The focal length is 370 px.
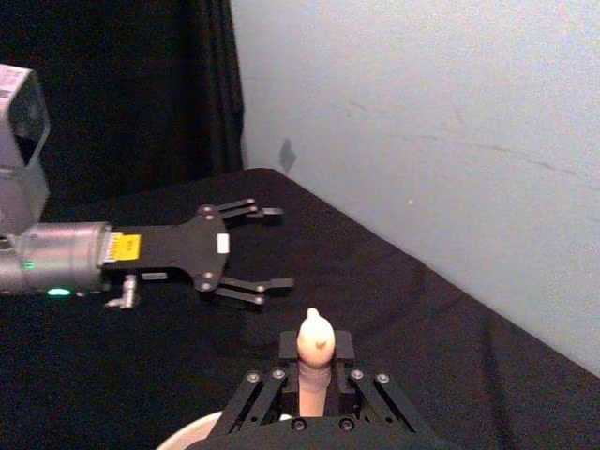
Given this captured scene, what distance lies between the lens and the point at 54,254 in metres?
0.269

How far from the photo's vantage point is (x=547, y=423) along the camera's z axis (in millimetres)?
304

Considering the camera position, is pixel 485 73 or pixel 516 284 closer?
pixel 485 73

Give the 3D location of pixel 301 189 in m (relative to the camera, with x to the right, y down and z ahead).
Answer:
(0.006, -0.069, 0.716)

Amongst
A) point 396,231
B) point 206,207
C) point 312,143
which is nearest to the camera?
point 206,207

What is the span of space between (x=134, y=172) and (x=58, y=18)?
0.328 meters

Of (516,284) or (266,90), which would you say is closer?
(516,284)

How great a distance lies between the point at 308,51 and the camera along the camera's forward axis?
1.971 feet

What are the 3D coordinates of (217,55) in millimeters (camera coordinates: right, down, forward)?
(-180, -377, 816)

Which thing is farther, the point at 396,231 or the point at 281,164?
the point at 281,164

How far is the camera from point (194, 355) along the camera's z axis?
0.371 m

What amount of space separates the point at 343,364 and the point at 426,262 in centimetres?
39.5

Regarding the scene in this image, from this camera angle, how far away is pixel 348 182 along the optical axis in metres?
0.606

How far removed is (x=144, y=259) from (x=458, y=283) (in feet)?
1.217

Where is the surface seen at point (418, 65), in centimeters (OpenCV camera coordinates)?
(14.0, -18.7, 42.7)

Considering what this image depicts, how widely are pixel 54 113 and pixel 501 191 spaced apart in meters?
0.819

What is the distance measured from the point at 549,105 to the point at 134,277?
1.249 feet

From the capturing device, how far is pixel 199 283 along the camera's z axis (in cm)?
28.1

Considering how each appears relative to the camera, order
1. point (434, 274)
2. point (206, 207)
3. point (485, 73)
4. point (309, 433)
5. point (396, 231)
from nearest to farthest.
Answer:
point (309, 433), point (206, 207), point (485, 73), point (434, 274), point (396, 231)

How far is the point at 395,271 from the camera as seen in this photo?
0.483 m

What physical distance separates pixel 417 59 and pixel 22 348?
1.745 ft

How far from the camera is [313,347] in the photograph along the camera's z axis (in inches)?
5.66

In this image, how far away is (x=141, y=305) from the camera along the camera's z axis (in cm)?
43.8
